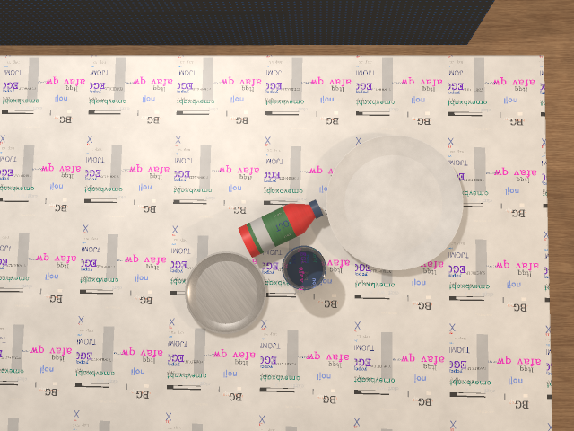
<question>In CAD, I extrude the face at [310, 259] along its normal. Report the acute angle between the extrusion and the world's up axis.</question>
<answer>0 degrees</answer>
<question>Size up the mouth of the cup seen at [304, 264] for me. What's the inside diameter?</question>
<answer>2.6 inches</answer>
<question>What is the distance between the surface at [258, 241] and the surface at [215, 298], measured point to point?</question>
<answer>5.2 inches</answer>
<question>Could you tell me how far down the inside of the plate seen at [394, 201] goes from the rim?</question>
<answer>0.6 inches</answer>
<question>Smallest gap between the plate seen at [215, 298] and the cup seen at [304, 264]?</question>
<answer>1.5 inches</answer>
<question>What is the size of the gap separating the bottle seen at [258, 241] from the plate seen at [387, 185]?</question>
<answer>0.3 inches</answer>
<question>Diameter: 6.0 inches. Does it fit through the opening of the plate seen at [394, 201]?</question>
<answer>Yep</answer>
